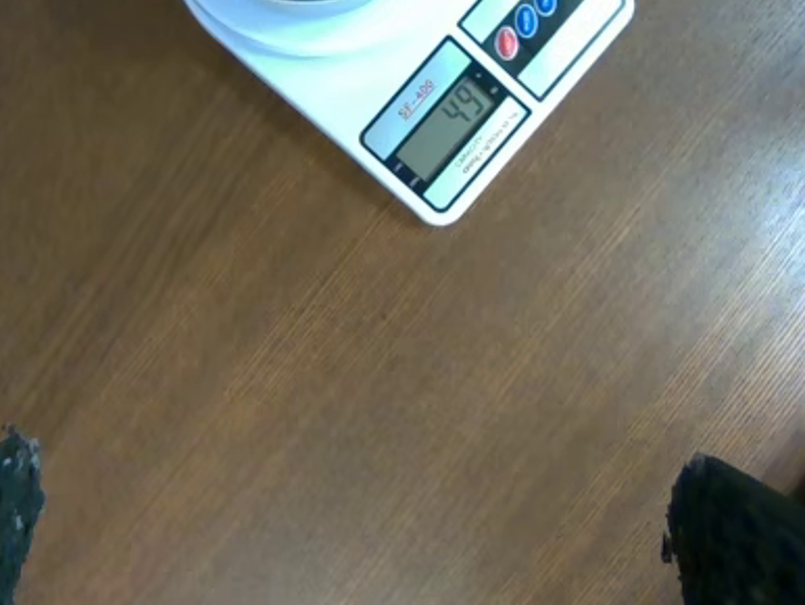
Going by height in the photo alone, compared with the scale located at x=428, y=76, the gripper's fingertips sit lower.
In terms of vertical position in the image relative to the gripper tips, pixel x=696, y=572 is further down.
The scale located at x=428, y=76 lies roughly 26.0 cm from the fingertips.
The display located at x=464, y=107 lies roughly 25.9 cm from the fingertips.
